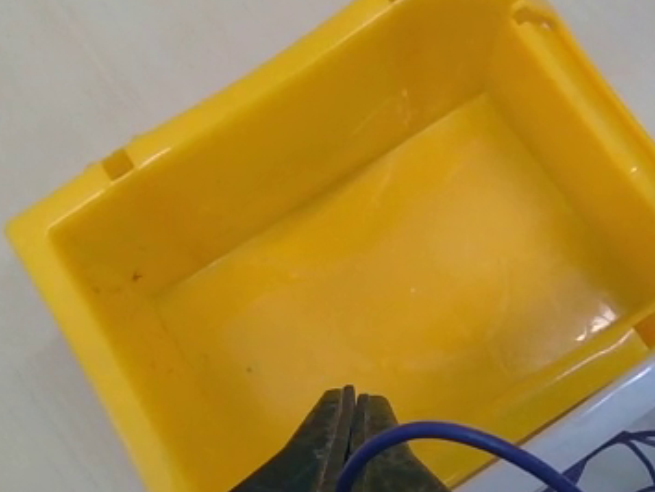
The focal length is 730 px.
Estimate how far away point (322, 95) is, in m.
0.208
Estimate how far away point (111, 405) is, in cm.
17.7
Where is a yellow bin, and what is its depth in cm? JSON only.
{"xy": [422, 213], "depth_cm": 25.9}
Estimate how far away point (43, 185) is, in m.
0.273
